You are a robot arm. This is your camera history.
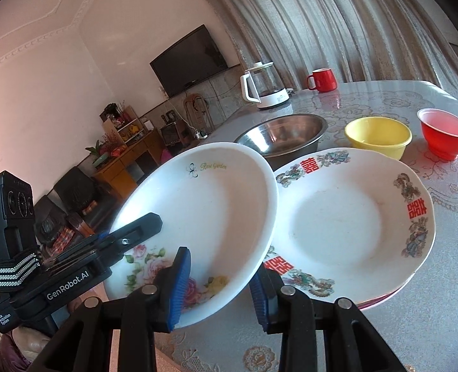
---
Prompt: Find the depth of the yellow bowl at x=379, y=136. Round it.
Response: approximately 25 cm

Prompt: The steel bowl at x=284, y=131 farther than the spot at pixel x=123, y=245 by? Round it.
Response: approximately 24 cm

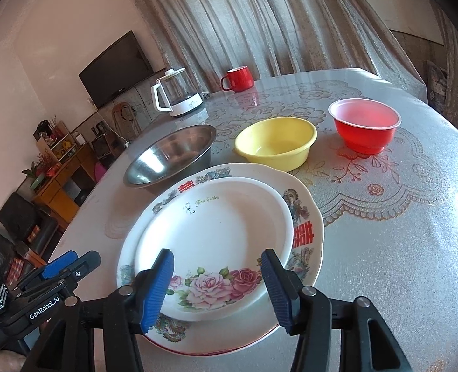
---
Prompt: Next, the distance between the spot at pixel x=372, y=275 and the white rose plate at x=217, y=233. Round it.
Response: approximately 16 cm

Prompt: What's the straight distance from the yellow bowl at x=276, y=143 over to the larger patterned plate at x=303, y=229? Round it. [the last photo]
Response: approximately 19 cm

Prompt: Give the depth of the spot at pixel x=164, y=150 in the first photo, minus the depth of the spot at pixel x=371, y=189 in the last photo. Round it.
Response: 264 cm

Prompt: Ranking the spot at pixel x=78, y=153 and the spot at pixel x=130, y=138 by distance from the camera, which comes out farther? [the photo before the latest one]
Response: the spot at pixel x=130, y=138

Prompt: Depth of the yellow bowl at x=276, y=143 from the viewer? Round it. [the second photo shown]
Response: approximately 30 cm

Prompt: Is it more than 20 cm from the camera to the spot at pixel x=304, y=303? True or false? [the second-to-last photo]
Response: false

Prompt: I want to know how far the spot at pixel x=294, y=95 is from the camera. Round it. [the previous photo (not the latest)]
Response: approximately 71 cm

